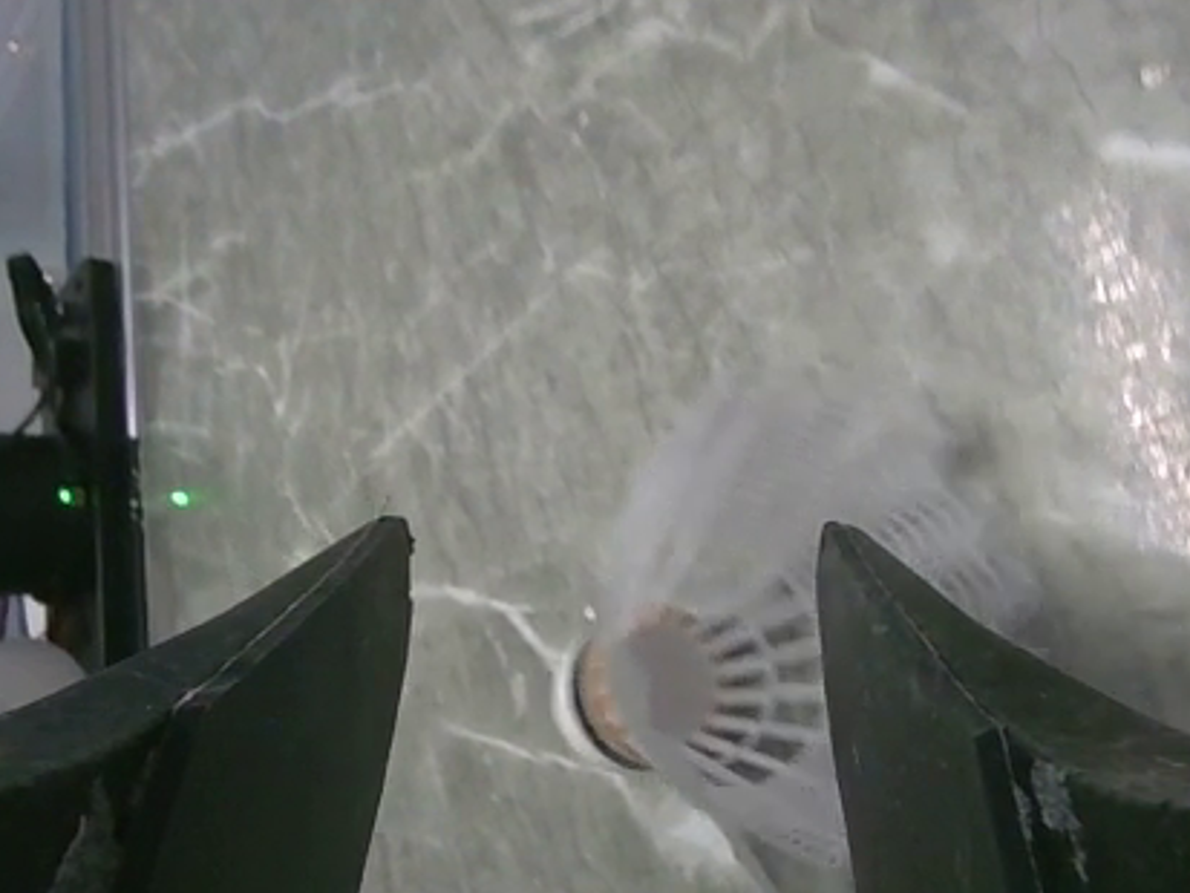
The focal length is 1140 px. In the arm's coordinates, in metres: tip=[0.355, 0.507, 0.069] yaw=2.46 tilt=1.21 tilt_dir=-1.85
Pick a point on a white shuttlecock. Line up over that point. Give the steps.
White shuttlecock: pixel (796, 468)
Where the gripper would land: (796, 559)
Gap right in the image ≈ -0.004 m
Gap up in the image ≈ 0.015 m
Image right, in the arm's axes = (cos(yaw), sin(yaw)) = (cos(2.46), sin(2.46)) = (-0.777, 0.630)
Image up, in the arm's axes = (-sin(yaw), cos(yaw)) = (-0.630, -0.777)
Move = gap right × image right + gap up × image up = -0.004 × (-0.777, 0.630) + 0.015 × (-0.630, -0.777) = (-0.006, -0.014) m
New position = tip + move = (0.355, 0.507) + (-0.006, -0.014) = (0.349, 0.493) m
Length of the move = √((-0.006)² + (-0.014)²) = 0.015 m
Lined up to begin with (within 0.02 m)? 0.015 < 0.02, so yes
